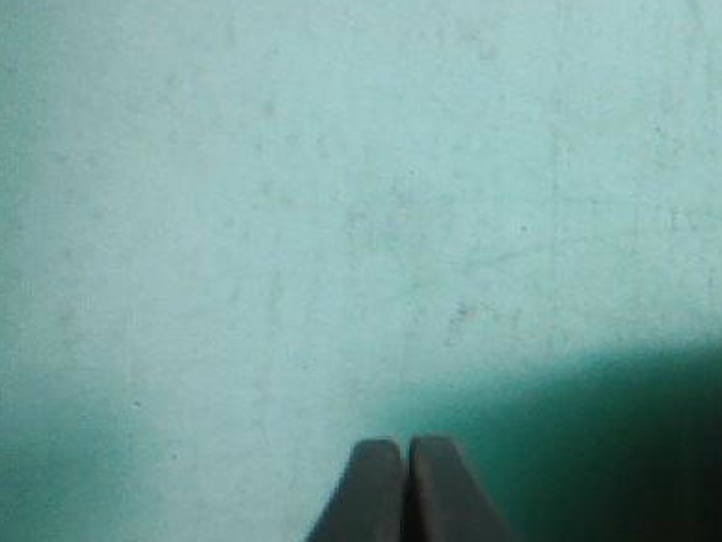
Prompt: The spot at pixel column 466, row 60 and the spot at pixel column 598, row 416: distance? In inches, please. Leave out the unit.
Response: 4.4

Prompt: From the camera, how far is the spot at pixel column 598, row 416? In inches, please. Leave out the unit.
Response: 10.7

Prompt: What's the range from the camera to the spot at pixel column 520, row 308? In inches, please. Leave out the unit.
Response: 10.4

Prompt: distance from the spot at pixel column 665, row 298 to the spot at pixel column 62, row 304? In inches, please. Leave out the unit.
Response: 7.1

